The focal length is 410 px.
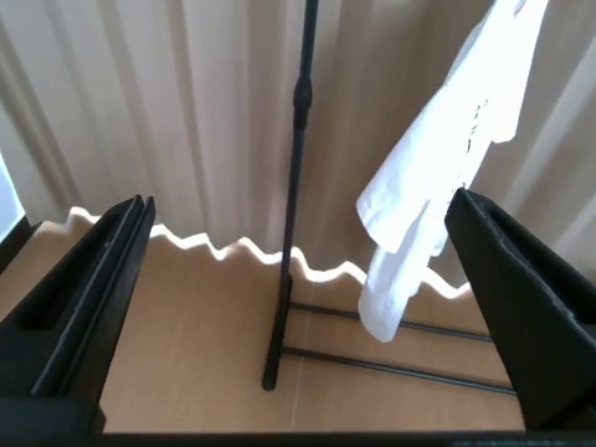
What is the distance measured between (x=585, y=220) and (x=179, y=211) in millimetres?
1257

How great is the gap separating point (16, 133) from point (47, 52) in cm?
34.9

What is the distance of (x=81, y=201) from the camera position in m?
1.531

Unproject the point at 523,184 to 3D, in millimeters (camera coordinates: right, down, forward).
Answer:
(612, -107, 1149)

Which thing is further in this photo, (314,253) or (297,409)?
(314,253)

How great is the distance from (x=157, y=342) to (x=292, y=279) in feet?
1.683

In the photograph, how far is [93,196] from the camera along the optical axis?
1490 millimetres

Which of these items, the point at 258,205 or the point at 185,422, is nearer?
the point at 185,422

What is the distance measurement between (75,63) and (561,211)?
1.408 m

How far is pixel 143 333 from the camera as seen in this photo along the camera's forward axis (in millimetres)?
1299

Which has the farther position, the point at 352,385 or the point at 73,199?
the point at 73,199

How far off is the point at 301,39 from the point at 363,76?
17.0 cm

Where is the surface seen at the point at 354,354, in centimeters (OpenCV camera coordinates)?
(17.7, 41.5, 130.4)

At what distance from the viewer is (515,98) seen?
0.865 metres

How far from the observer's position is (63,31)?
3.296 ft

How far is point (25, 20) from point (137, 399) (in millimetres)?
1074

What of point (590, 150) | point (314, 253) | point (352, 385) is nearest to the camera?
point (590, 150)

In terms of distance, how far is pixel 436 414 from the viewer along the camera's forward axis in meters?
1.197

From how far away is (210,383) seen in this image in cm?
120.2

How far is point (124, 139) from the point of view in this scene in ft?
4.069

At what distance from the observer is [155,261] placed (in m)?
1.510

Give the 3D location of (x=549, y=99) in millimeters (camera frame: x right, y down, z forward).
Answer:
(563, -279, 950)

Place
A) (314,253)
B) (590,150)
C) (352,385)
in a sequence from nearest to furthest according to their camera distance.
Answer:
(590,150), (352,385), (314,253)
